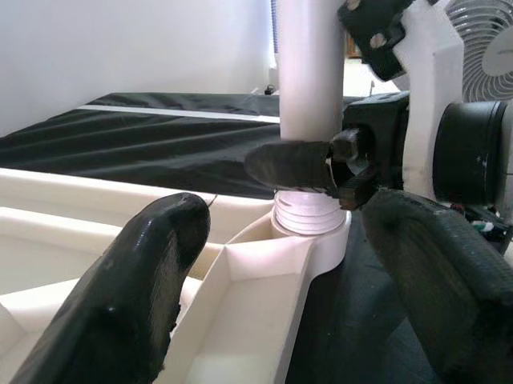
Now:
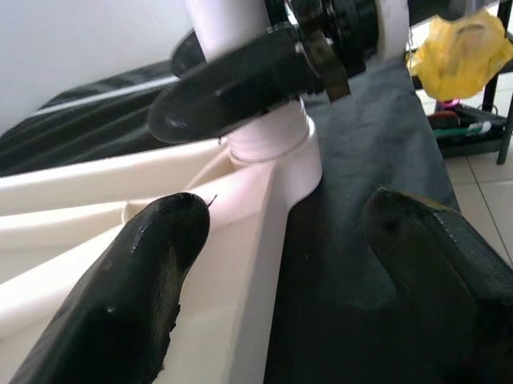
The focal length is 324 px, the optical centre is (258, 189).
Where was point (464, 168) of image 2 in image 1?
hidden
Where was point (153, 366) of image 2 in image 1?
on the gripper
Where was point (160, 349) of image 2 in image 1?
on the gripper
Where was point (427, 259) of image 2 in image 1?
on the gripper
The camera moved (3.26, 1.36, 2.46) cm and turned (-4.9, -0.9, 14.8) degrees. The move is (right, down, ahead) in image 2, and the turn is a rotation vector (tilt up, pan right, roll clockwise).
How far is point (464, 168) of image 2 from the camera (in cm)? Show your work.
In image 1: hidden, so can't triangulate
Depth by eye ≈ 93.0 cm
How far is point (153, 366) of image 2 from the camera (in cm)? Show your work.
In image 1: it moves with the camera, so can't triangulate
Depth by eye ≈ 6.2 cm
